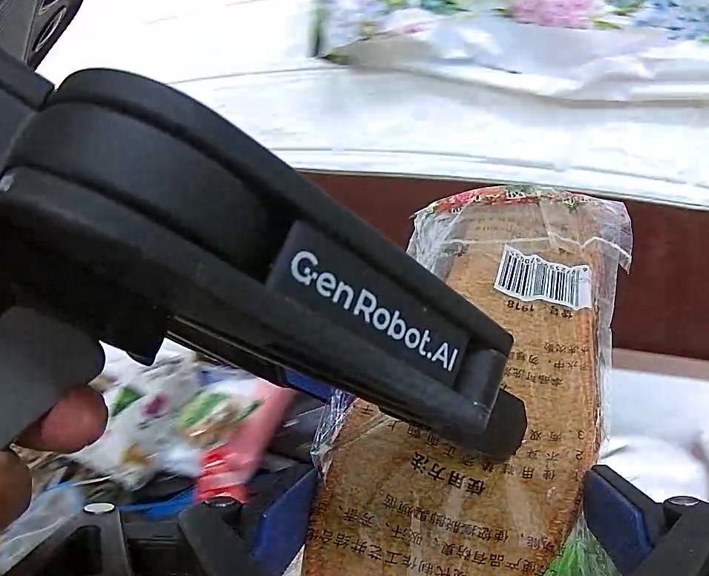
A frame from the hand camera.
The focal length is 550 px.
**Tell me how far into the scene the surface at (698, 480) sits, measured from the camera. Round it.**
About 28 centimetres.

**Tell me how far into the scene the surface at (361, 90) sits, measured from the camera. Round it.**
About 47 centimetres.

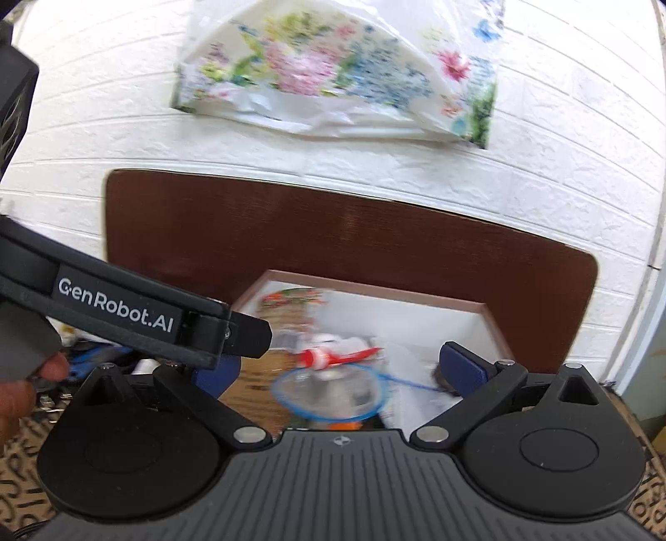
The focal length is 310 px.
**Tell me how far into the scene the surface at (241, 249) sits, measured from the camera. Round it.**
About 43 centimetres.

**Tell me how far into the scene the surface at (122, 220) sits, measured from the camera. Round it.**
About 45 centimetres.

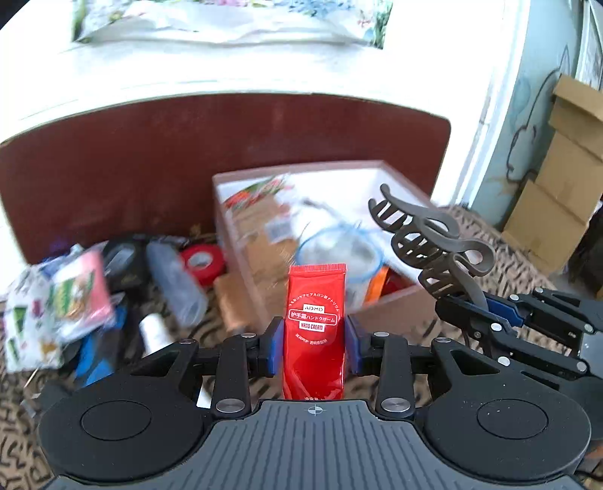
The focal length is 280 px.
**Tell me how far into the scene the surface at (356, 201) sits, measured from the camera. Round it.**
About 52 centimetres.

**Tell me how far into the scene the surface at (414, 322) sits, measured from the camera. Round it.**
About 35 centimetres.

